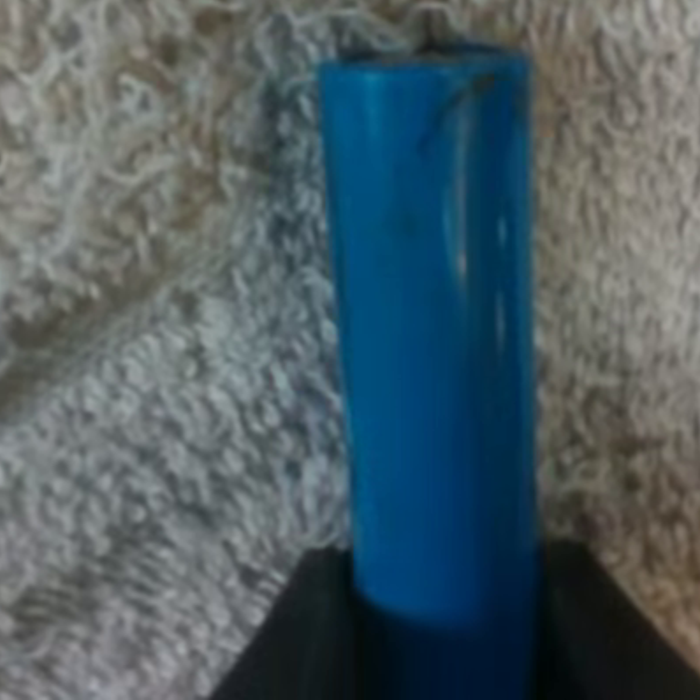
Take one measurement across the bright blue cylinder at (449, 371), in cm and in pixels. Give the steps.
True size ~ 1.5 cm
Opposite edges: (341, 374), (531, 370)
Size in the image = sqrt((531 - 341)**2 + (374 - 370)**2) = 190 px
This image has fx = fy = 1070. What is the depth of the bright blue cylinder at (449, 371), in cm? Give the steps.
Distance = focal length * true size / size in the image = 1070 * 1.5 / 190 = 8.4 cm
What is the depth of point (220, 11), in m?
0.097
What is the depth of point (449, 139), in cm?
7.5
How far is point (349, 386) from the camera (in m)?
0.084
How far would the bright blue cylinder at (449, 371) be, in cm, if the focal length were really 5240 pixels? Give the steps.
Distance = focal length * true size / size in the image = 5240 * 1.5 / 190 = 41.4 cm
